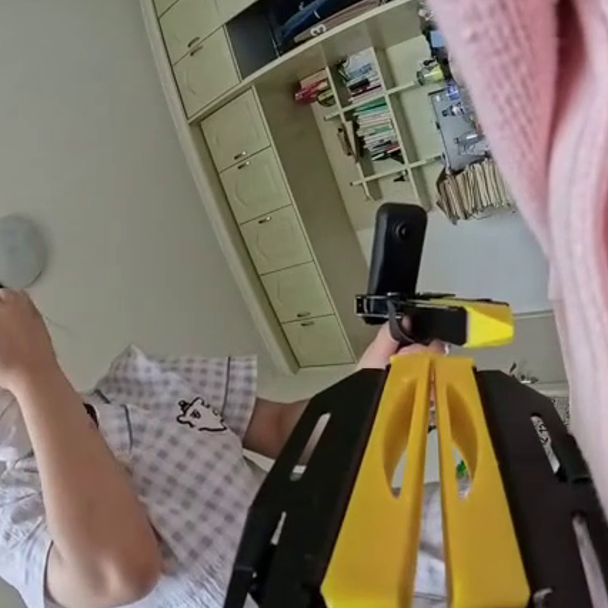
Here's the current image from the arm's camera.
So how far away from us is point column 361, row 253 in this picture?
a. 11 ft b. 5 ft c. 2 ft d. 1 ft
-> a
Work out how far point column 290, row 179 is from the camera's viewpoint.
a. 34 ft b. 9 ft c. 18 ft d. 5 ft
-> b
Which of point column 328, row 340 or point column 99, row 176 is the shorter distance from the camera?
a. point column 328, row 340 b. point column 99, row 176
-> b
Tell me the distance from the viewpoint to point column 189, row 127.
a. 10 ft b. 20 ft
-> a
